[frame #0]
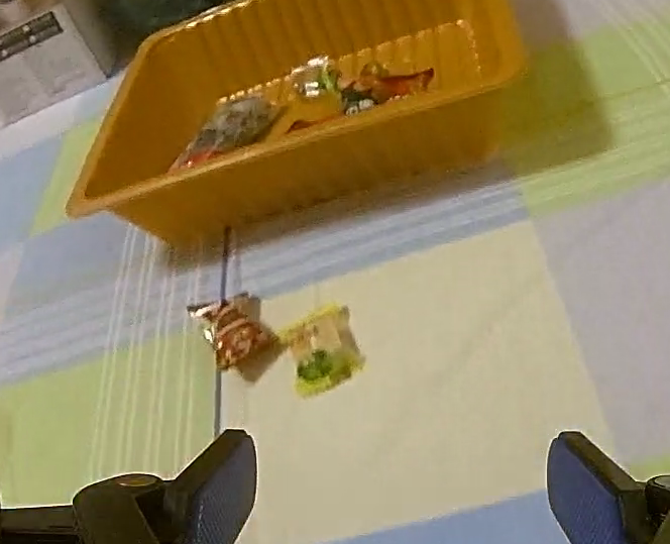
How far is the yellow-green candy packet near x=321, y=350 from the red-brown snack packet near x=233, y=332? It's about 5.3 cm.
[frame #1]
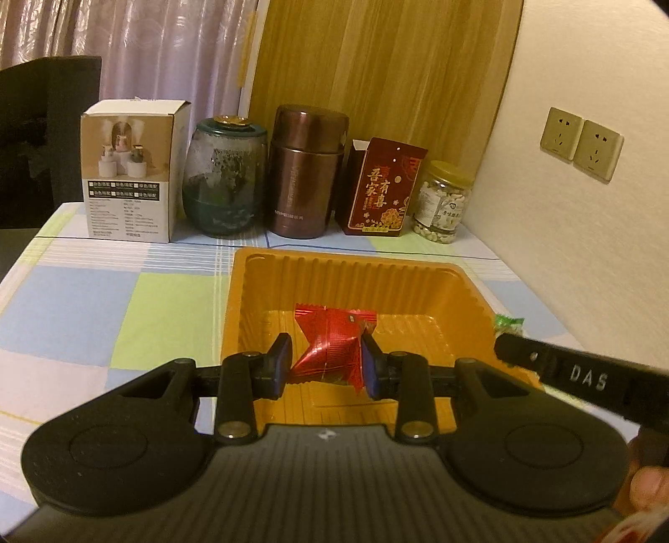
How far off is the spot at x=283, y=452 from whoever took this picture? Approximately 5.4 cm.
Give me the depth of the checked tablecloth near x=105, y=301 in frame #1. 28.1 cm from the camera.
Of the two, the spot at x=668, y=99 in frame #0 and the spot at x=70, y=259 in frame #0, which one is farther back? The spot at x=70, y=259 in frame #0 is the farther one.
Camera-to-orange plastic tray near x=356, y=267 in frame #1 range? About 33.8 cm.
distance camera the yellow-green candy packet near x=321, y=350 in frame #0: 34.3 cm, roughly.
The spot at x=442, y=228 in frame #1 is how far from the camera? 55.3 cm.
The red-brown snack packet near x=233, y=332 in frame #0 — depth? 37.2 cm from the camera.
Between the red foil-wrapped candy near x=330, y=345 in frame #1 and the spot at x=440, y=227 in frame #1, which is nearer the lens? The red foil-wrapped candy near x=330, y=345 in frame #1, by the look of it.
